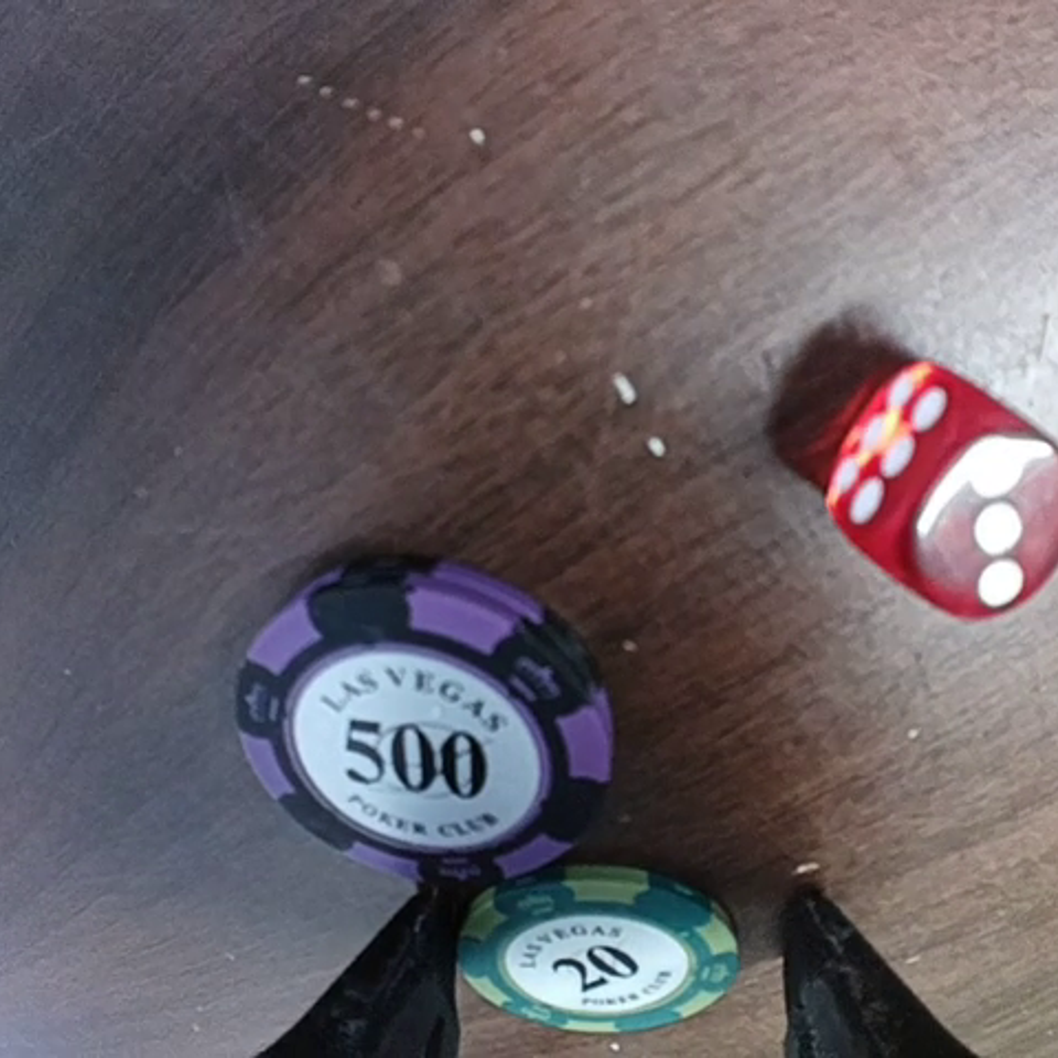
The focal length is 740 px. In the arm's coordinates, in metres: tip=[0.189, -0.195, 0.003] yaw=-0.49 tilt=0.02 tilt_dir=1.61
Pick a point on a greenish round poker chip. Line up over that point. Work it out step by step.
Greenish round poker chip: at (583, 948)
Where the gripper would land: (621, 935)
Offset right in the picture ≈ -0.005 m
Offset up in the picture ≈ 0.003 m
Picture right, in the arm's axes = (cos(yaw), sin(yaw)) = (cos(-0.49), sin(-0.49)) = (0.882, -0.471)
Picture up, in the arm's axes = (-sin(yaw), cos(yaw)) = (0.471, 0.882)
Move = offset right × picture right + offset up × picture up = -0.005 × (0.882, -0.471) + 0.003 × (0.471, 0.882) = (-0.003, 0.005) m
New position = tip + move = (0.189, -0.195) + (-0.003, 0.005) = (0.186, -0.190) m
Length of the move = √((-0.003)² + 0.005²) = 0.006 m
Lined up before the move (within 0.02 m)? 0.006 < 0.02, so yes
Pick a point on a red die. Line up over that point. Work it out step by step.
Red die: at (955, 494)
Where the gripper would land: (621, 935)
Offset right in the picture ≈ 0.024 m
Offset up in the picture ≈ 0.070 m
Picture right, in the arm's axes = (cos(yaw), sin(yaw)) = (cos(-0.49), sin(-0.49)) = (0.882, -0.471)
Picture up, in the arm's axes = (-sin(yaw), cos(yaw)) = (0.471, 0.882)
Move = offset right × picture right + offset up × picture up = 0.024 × (0.882, -0.471) + 0.070 × (0.471, 0.882) = (0.054, 0.050) m
New position = tip + move = (0.189, -0.195) + (0.054, 0.050) = (0.243, -0.145) m
Length of the move = √(0.054² + 0.050²) = 0.074 m
Lined up before the move (within 0.02 m)? 0.074 ≥ 0.02, so no
